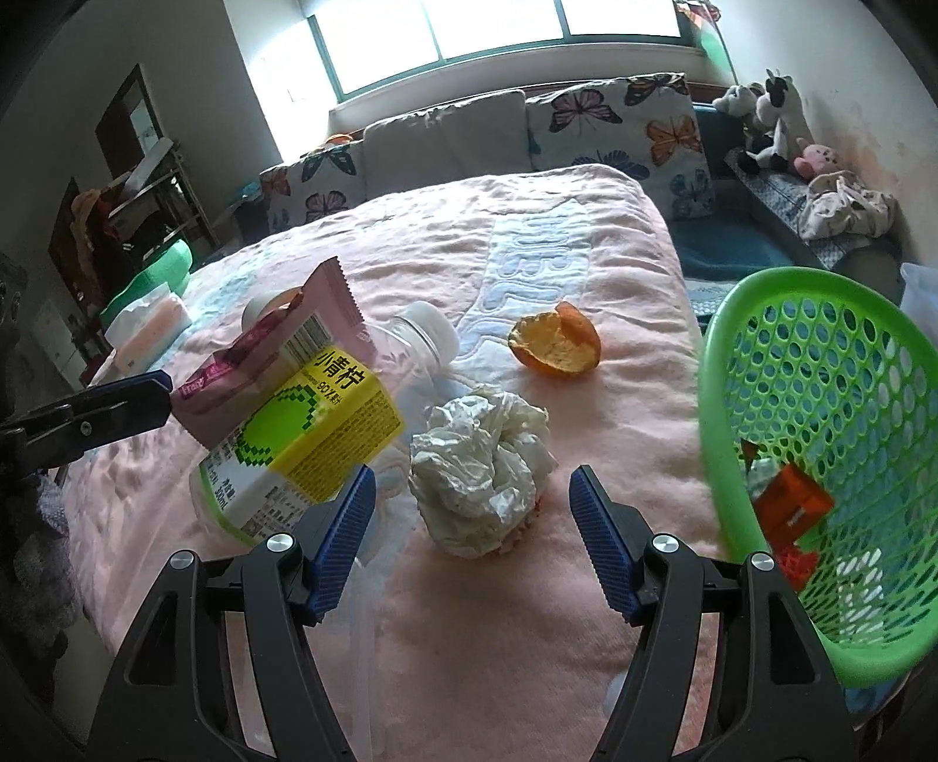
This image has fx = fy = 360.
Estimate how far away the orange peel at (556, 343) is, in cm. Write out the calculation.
Actual span ≈ 4.2 cm
Edges: (518, 360), (594, 328)
Apparent span = √((594 − 518)² + (360 − 328)²) = 82 px
Distance from the camera = focal length × actual span / apparent span = 360 × 4.2 / 82 = 18.4 cm
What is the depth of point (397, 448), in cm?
18.1
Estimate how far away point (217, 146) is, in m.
1.22
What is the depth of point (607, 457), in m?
0.14
